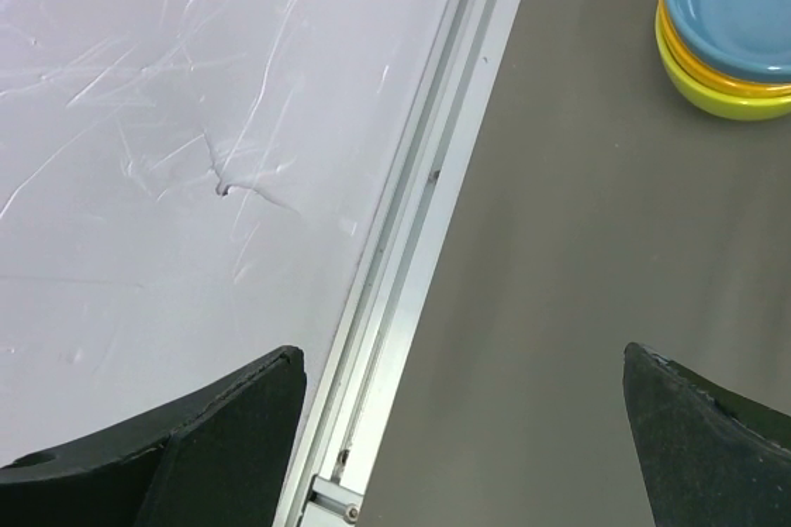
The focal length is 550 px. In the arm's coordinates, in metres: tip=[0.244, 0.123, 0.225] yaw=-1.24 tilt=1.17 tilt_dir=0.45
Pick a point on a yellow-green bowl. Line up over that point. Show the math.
Yellow-green bowl: at (721, 104)
Going straight down, the gripper lands at: (558, 405)
Gap right in the image ~ 0.104 m
Gap up in the image ~ 0.156 m
Image right, in the arm's axes = (cos(yaw), sin(yaw)) = (cos(-1.24), sin(-1.24)) = (0.325, -0.946)
Image up, in the arm's axes = (-sin(yaw), cos(yaw)) = (0.946, 0.325)
Move = gap right * image right + gap up * image up = 0.104 * (0.325, -0.946) + 0.156 * (0.946, 0.325) = (0.181, -0.048) m
Goal = tip + move = (0.244, 0.123) + (0.181, -0.048) = (0.425, 0.075) m
Length of the move = sqrt(0.181**2 + (-0.048)**2) = 0.187 m
Lined up before the move (within 0.02 m)? 0.187 >= 0.02, so no
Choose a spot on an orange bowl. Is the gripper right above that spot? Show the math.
Orange bowl: at (708, 76)
Going straight down, the gripper lands at: (558, 405)
Gap right in the image ~ 0.095 m
Gap up in the image ~ 0.157 m
Image right, in the arm's axes = (cos(yaw), sin(yaw)) = (cos(-1.24), sin(-1.24)) = (0.325, -0.946)
Image up, in the arm's axes = (-sin(yaw), cos(yaw)) = (0.946, 0.325)
Move = gap right * image right + gap up * image up = 0.095 * (0.325, -0.946) + 0.157 * (0.946, 0.325) = (0.179, -0.039) m
Goal = tip + move = (0.244, 0.123) + (0.179, -0.039) = (0.423, 0.084) m
Length of the move = sqrt(0.179**2 + (-0.039)**2) = 0.183 m
Lined up (within 0.02 m)? 0.183 >= 0.02, so no
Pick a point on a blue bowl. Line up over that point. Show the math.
Blue bowl: at (767, 13)
Going straight down, the gripper lands at: (558, 405)
Gap right in the image ~ 0.129 m
Gap up in the image ~ 0.194 m
Image right, in the arm's axes = (cos(yaw), sin(yaw)) = (cos(-1.24), sin(-1.24)) = (0.325, -0.946)
Image up, in the arm's axes = (-sin(yaw), cos(yaw)) = (0.946, 0.325)
Move = gap right * image right + gap up * image up = 0.129 * (0.325, -0.946) + 0.194 * (0.946, 0.325) = (0.225, -0.059) m
Goal = tip + move = (0.244, 0.123) + (0.225, -0.059) = (0.469, 0.064) m
Length of the move = sqrt(0.225**2 + (-0.059)**2) = 0.233 m
Lined up before the move (within 0.02 m)? 0.233 >= 0.02, so no
